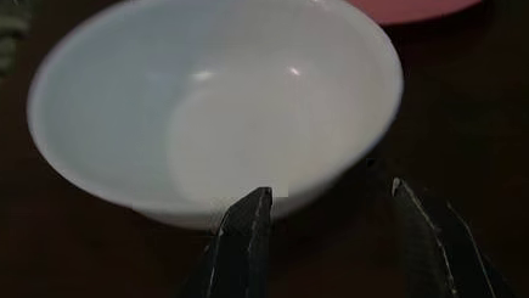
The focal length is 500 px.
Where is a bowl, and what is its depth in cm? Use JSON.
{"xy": [203, 93], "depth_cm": 26.5}
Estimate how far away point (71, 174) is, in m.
0.176
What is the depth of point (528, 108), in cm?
25.7
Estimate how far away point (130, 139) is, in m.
0.234
